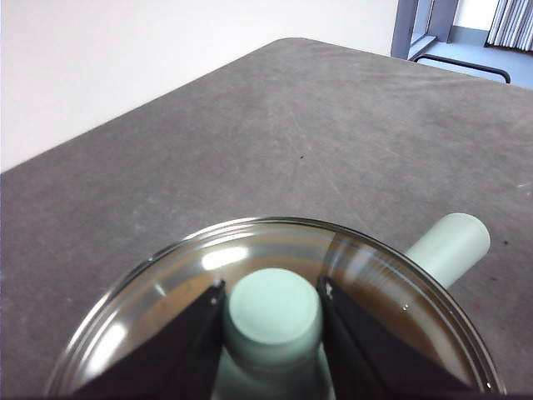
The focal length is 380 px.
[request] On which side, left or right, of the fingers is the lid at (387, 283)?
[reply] right
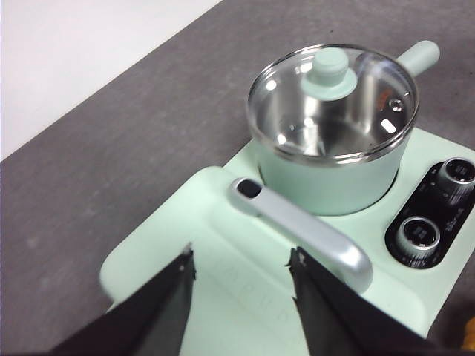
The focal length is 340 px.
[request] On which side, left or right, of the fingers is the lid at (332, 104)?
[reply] right
